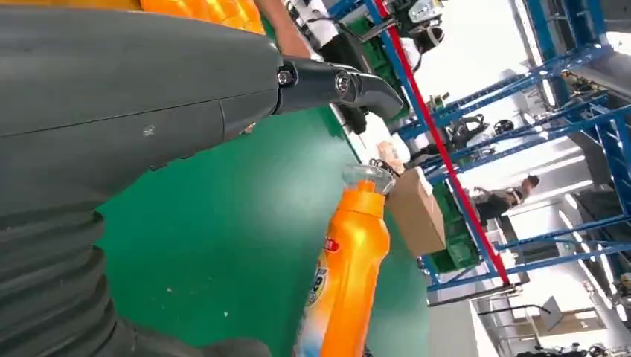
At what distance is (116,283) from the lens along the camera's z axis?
0.275 meters

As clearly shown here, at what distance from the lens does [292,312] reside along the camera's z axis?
1.513ft

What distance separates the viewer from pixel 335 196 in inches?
29.29

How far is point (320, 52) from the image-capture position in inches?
39.75
